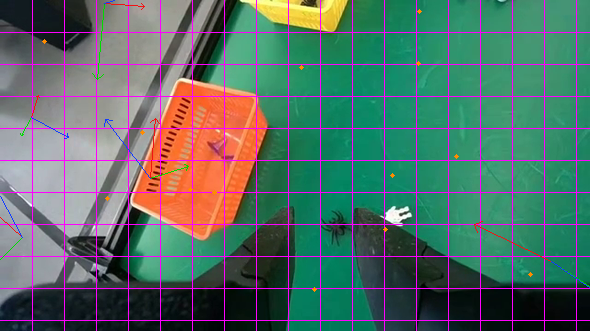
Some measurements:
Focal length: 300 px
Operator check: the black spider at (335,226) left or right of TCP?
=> To bring the tool in line with the black spider at (335,226), nudge it right.
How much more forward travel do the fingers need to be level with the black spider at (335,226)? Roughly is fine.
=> Counting only the direction the gripper points, the black spider at (335,226) is ahead of the jaw tips by 166 millimetres.
